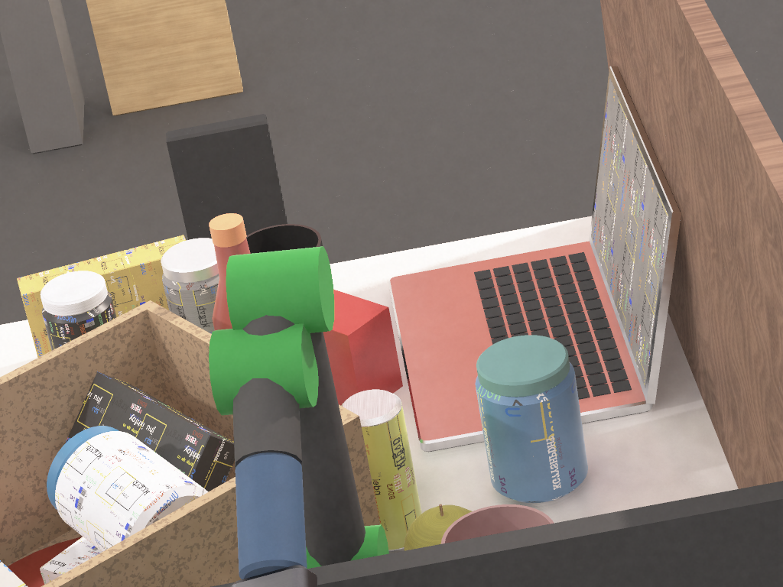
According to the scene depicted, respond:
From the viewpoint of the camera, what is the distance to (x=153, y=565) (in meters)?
1.85

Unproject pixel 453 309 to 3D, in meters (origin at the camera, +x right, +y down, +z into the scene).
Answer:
(0.060, 0.015, 2.376)

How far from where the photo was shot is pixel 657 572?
5.335 feet

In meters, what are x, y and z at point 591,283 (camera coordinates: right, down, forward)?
(0.194, -0.009, 2.375)

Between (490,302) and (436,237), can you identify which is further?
(436,237)

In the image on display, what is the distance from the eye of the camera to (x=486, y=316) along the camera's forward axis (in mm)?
2352

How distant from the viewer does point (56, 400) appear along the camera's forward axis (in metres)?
2.11

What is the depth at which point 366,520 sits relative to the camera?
198.0 centimetres

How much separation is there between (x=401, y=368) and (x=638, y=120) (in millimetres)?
323

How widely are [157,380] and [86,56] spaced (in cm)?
303.0

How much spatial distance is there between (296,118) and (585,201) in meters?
0.72

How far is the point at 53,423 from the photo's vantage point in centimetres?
211.6

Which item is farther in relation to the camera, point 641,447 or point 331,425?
point 641,447

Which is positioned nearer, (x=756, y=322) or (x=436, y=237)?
(x=756, y=322)

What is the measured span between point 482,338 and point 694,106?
0.47 metres

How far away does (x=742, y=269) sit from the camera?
182.1 cm

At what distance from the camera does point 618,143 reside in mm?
2316

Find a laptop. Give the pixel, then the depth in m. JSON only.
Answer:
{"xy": [554, 297], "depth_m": 2.363}
